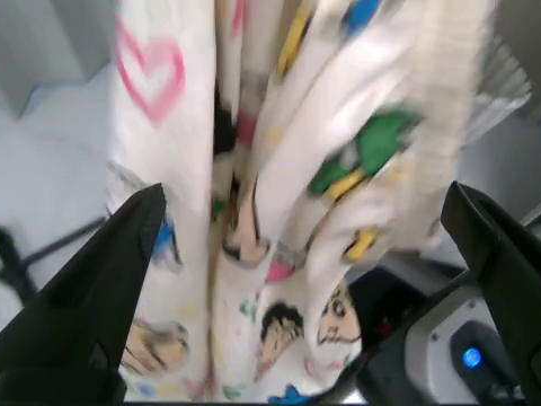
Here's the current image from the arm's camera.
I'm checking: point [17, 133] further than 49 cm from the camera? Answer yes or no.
Yes
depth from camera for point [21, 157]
1.043 m
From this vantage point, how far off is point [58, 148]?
1.068 m
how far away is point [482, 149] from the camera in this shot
1.212 m
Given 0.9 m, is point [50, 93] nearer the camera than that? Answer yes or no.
No
